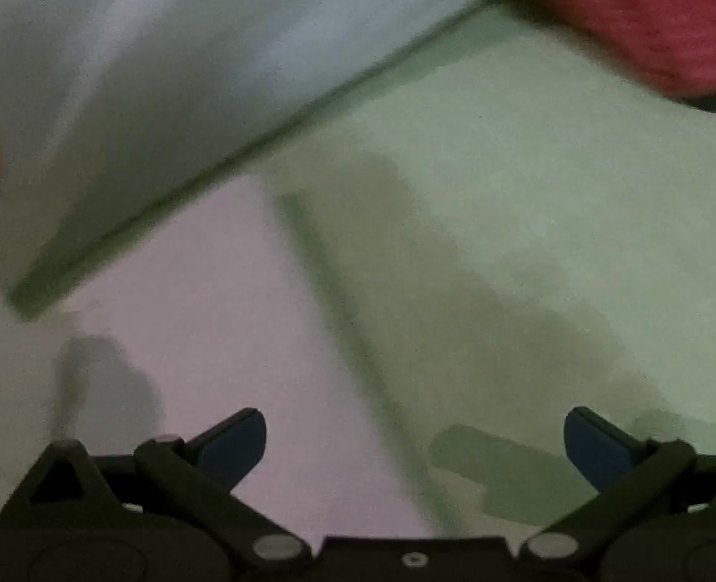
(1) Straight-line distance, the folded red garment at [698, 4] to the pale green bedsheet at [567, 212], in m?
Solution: 0.19 meters
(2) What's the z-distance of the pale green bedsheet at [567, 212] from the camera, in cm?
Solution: 22 centimeters
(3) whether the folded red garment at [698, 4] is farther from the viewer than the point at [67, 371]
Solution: No
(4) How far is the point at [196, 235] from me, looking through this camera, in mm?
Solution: 327 millimeters
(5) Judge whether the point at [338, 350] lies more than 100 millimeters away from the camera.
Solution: Yes
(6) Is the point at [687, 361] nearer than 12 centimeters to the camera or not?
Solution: No
